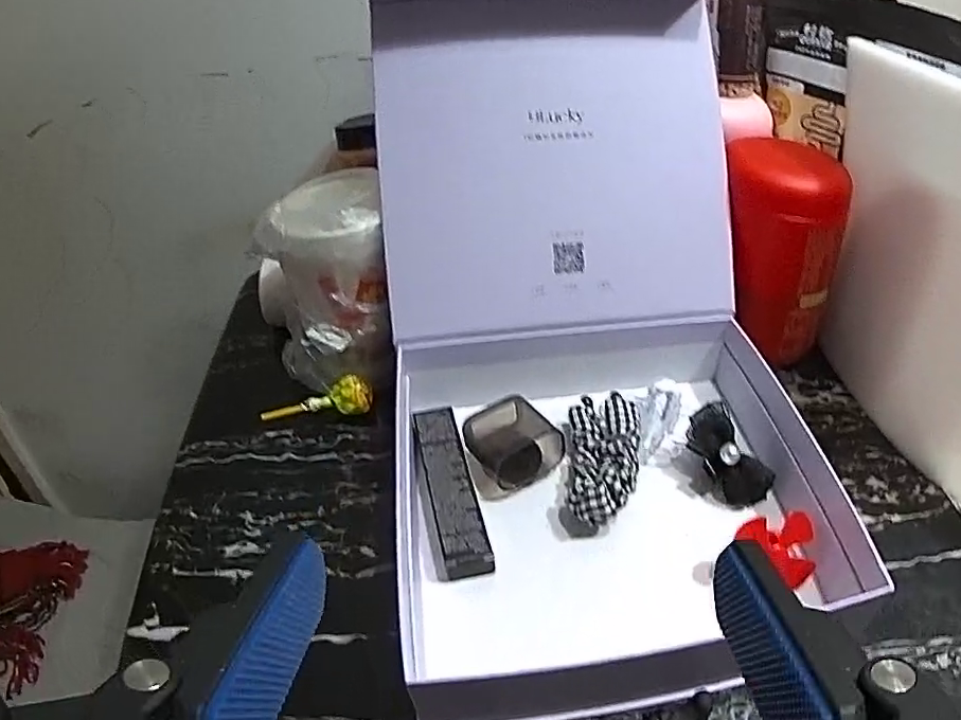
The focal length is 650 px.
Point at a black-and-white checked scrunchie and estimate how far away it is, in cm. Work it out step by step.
Pixel: (601, 436)
Edge pixels: (570, 460), (638, 462)
Span in the image = √((638 - 570)² + (462 - 460)²) = 68 px
Actual span ≈ 3.9 cm
Distance = focal length × actual span / span in the image = 650 × 3.9 / 68 = 37.3 cm
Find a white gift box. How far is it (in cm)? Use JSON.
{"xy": [548, 115], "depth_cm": 38.1}
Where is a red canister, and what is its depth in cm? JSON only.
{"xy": [789, 192], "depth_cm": 37.6}
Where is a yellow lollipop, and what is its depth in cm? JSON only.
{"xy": [348, 393], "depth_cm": 41.9}
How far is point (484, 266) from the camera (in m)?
0.39
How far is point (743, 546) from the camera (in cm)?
10.8
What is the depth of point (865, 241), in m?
0.40
